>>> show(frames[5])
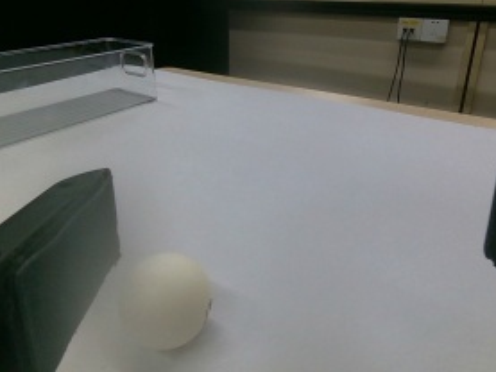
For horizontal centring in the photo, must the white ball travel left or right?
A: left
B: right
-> B: right
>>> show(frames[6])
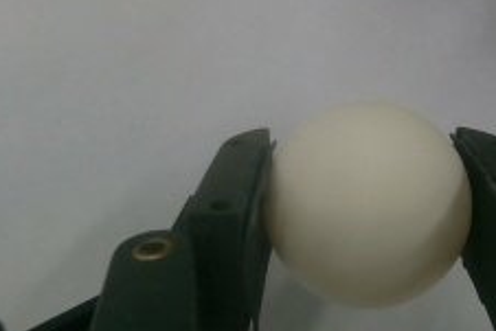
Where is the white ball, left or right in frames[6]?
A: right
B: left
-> A: right
